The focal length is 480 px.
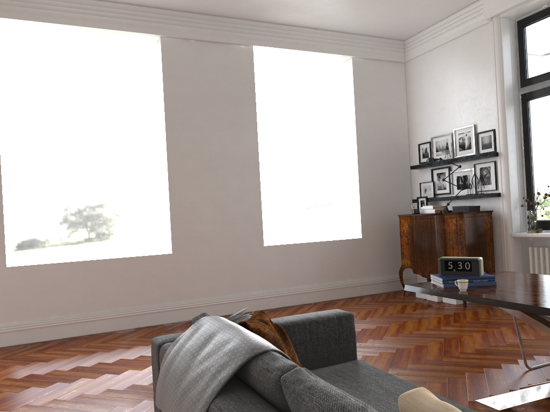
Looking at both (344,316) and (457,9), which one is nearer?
(344,316)

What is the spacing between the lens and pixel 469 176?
658cm

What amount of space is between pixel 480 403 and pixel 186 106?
4.78 meters

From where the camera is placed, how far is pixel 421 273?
6.58 m

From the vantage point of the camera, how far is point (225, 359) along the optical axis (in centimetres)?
183

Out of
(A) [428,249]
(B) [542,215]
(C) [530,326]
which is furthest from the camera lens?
(A) [428,249]

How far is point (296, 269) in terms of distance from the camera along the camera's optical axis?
6.81m

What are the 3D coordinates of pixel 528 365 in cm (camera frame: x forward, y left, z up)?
(375, -200, -117)

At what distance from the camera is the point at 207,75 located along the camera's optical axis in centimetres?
632

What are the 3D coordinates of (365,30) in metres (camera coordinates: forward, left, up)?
(7.16, -1.36, 2.79)

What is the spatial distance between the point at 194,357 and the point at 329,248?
5.14m

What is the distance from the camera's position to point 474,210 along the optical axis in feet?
20.5

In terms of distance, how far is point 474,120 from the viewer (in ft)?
21.3

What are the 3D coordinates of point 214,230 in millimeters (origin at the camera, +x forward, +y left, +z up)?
(6313, 801, -193)

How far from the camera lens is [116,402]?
11.3 ft

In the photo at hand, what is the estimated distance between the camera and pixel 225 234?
638 cm

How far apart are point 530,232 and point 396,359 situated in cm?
292

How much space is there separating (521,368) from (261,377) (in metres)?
2.88

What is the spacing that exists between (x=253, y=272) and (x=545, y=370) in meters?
3.77

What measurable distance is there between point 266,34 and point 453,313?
14.6ft

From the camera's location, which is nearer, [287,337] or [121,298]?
[287,337]

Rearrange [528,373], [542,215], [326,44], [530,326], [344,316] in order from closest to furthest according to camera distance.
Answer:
[344,316] < [528,373] < [530,326] < [542,215] < [326,44]

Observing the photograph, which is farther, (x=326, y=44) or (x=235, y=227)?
(x=326, y=44)
